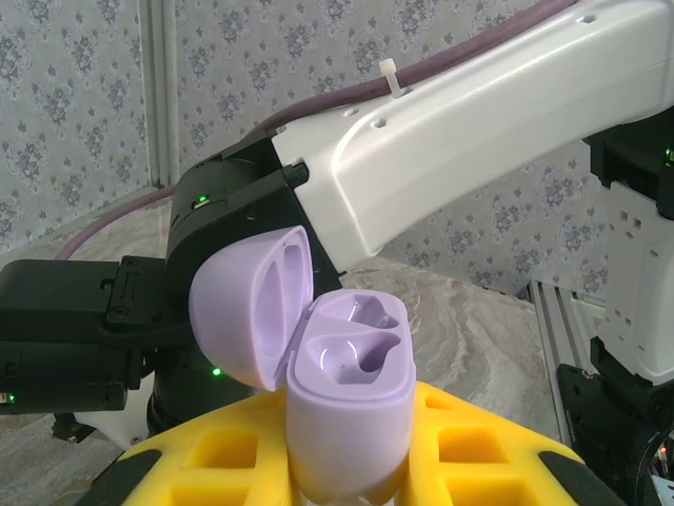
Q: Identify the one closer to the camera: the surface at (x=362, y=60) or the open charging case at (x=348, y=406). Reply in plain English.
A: It's the open charging case at (x=348, y=406).
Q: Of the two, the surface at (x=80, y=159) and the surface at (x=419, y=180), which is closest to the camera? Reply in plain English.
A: That would be the surface at (x=419, y=180).
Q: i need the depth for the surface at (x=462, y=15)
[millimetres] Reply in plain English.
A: I'd estimate 579 mm.
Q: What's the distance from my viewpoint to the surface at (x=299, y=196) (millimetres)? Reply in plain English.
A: I'd estimate 157 mm.
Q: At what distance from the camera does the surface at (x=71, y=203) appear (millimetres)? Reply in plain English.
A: Around 650 mm.
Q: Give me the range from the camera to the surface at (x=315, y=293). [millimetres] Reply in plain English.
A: Roughly 179 mm.
